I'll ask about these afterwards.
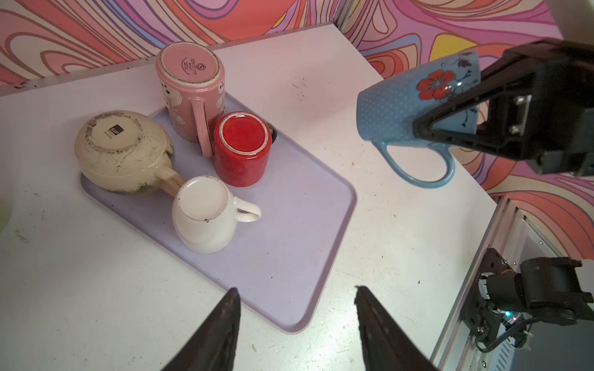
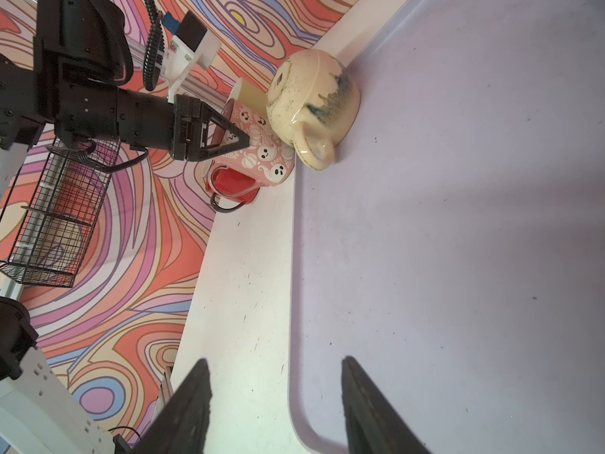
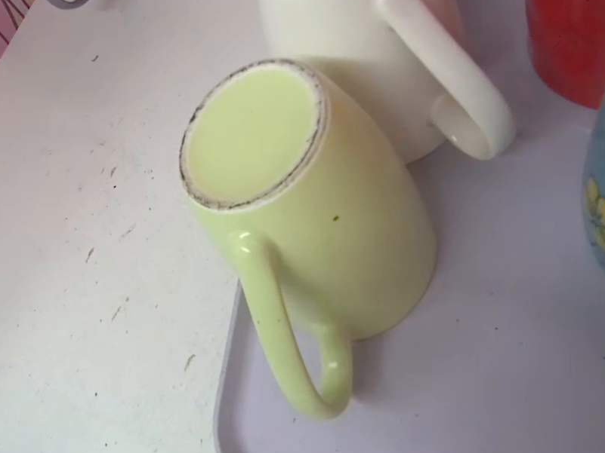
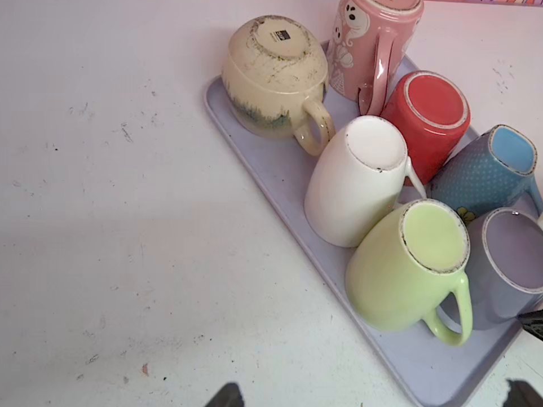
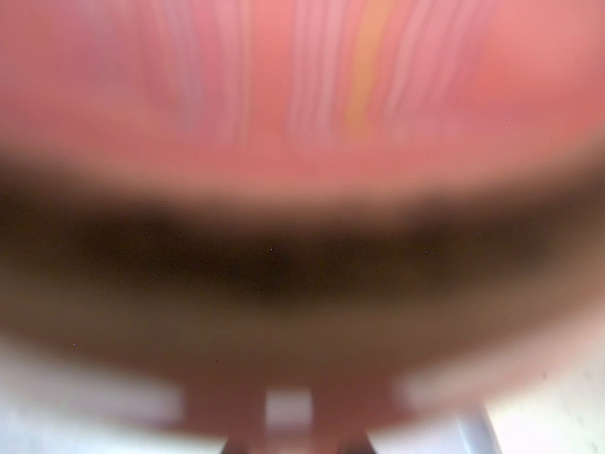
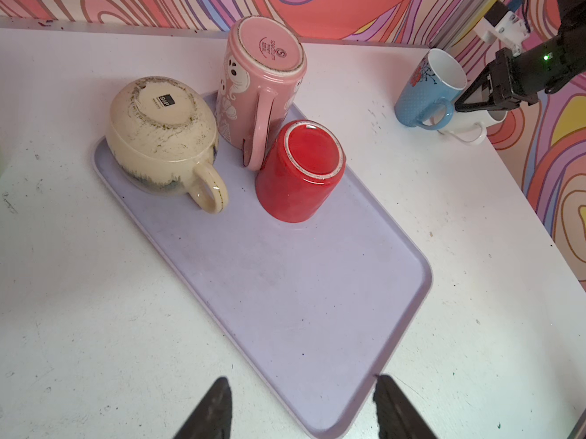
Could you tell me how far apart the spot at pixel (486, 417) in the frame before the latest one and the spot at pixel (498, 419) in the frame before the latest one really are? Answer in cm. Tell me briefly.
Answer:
approx 0.6 centimetres
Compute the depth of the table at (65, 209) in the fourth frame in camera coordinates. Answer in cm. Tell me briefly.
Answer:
It's 36.2 centimetres away.
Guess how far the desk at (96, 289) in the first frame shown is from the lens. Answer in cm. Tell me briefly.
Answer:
Close to 25.2 centimetres.
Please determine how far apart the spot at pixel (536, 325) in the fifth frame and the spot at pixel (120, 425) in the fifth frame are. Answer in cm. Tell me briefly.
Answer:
I'd say 21.4 centimetres.
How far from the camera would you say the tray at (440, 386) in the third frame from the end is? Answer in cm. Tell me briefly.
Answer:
30.5 centimetres from the camera.
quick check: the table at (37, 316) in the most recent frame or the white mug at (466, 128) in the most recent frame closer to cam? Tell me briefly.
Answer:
The table is the nearer one.
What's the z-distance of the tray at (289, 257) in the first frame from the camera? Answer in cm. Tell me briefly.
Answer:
Roughly 33.6 centimetres.
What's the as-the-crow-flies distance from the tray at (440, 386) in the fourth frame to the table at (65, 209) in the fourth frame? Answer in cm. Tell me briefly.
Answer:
About 33.9 centimetres.
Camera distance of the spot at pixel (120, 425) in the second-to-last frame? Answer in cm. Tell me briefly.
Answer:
Looks like 11.5 centimetres.
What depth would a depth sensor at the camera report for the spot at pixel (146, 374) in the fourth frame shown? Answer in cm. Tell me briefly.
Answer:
Around 30.9 centimetres.
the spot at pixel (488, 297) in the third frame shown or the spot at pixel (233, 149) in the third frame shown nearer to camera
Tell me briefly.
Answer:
The spot at pixel (233, 149) in the third frame shown, I think.
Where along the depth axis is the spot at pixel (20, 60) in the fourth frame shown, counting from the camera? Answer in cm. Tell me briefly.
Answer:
It's about 42.9 centimetres away.
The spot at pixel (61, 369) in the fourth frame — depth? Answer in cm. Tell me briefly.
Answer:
Approximately 30.9 centimetres.
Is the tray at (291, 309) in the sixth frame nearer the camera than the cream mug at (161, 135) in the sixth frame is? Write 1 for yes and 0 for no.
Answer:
0
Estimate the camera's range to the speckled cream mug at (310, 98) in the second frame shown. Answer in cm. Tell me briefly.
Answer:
It's 26.8 centimetres away.
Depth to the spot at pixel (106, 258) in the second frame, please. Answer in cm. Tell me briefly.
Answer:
Somewhere near 58.2 centimetres.
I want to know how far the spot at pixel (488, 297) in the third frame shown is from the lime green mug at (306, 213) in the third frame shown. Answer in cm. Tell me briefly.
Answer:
Looks like 10.0 centimetres.
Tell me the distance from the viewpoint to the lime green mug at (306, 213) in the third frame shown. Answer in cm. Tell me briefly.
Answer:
Approximately 16.5 centimetres.
